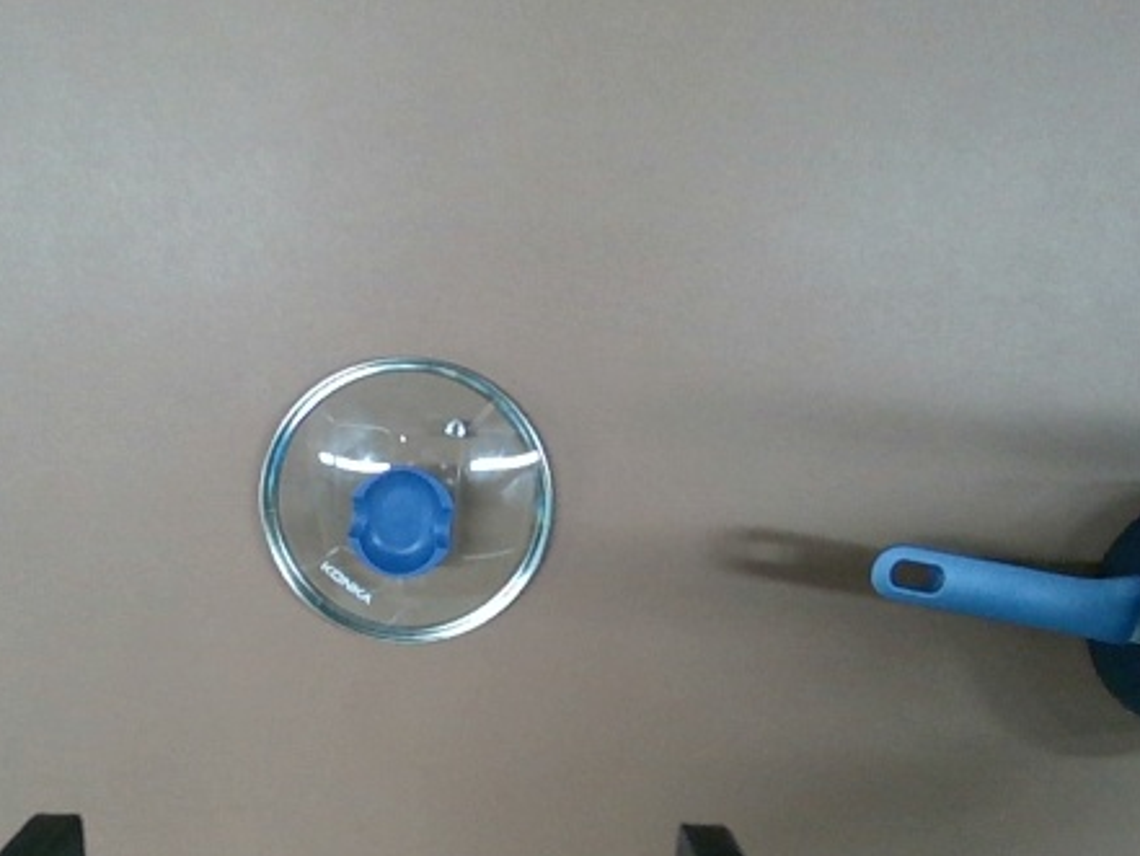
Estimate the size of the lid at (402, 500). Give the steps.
Actual size ≈ 17.2 cm
Opposite edges: (262, 500), (551, 500)
Size in pixels = 551 − 262 = 289 px
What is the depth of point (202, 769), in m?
0.636
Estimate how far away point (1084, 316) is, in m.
0.576
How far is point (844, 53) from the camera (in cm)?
54.8
